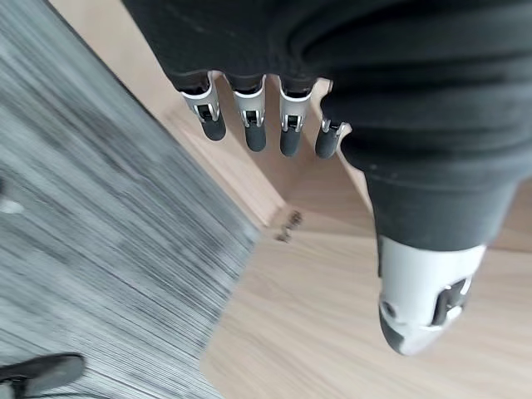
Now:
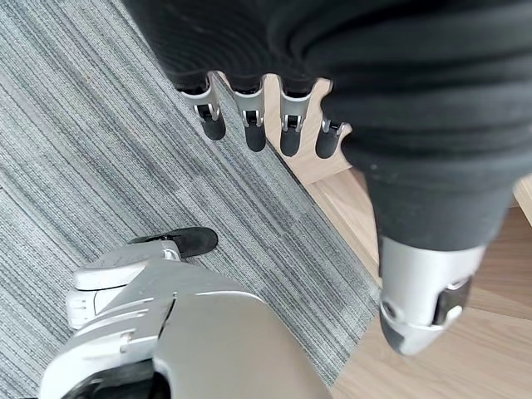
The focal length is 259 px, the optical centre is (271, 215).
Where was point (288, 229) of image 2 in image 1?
[147, 174]
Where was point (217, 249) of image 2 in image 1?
[46, 201]
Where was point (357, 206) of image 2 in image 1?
[224, 146]
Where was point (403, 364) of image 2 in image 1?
[269, 291]
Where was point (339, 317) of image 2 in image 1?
[217, 259]
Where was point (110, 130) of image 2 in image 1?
out of view
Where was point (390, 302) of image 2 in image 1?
on the gripper
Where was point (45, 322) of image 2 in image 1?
out of view
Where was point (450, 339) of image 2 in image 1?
[299, 261]
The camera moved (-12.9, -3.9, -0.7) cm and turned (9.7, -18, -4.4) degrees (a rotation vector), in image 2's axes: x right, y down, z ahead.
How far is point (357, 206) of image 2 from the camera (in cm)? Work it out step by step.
Match in image 1: (224, 146)
Lens distortion: small
Corrected for the turn = (224, 146) rotated by (-9.7, 18, 4.4) degrees = (310, 192)
Disparity in x = 310 - 357 = -47 px
Pixels from centre = 310 - 271 = 39 px
Depth = (focal length * move right - pixels from centre * move ahead) / disparity = (259 * (-12.9) - 39 * (-0.7)) / (-47) = (-3341.1 - (-27.3)) / (-47) = -3313.8 / (-47) = 70.5 cm
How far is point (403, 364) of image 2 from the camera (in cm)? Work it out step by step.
Match in image 1: (269, 291)
Lens distortion: small
Corrected for the turn = (269, 291) rotated by (-9.7, 18, 4.4) degrees = (347, 350)
Disparity in x = 347 - 403 = -56 px
Pixels from centre = 347 - 271 = 76 px
Depth = (focal length * move right - pixels from centre * move ahead) / disparity = (259 * (-12.9) - 76 * (-0.7)) / (-56) = (-3341.1 - (-53.2)) / (-56) = -3287.9 / (-56) = 58.7 cm
